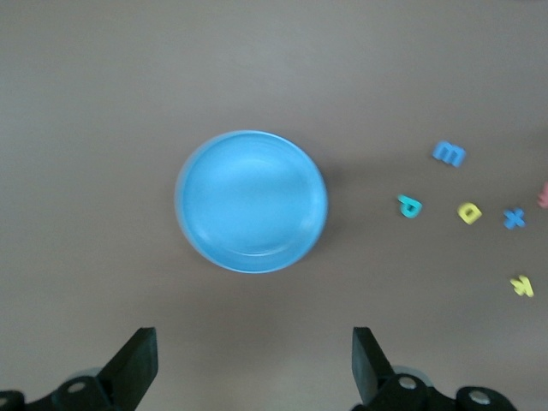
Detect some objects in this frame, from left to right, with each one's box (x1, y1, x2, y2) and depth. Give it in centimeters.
blue plate: [175, 131, 328, 273], 46.1 cm
blue letter: [398, 194, 422, 218], 46.9 cm
blue letter: [432, 141, 466, 168], 44.5 cm
yellow letter: [457, 203, 482, 224], 46.9 cm
blue letter: [503, 208, 526, 229], 46.8 cm
yellow letter: [510, 275, 534, 297], 49.8 cm

